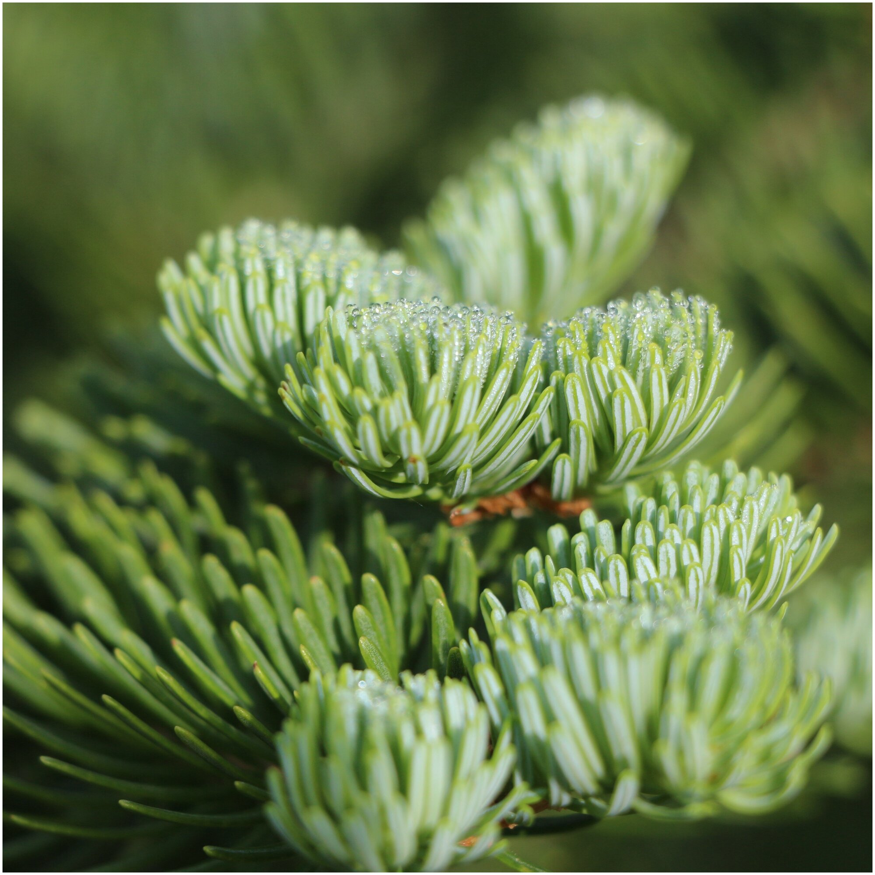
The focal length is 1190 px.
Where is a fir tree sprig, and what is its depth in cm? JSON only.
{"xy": [651, 705], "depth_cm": 10.5}
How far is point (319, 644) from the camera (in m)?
0.127
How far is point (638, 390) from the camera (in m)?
0.121
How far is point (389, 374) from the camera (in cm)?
11.8
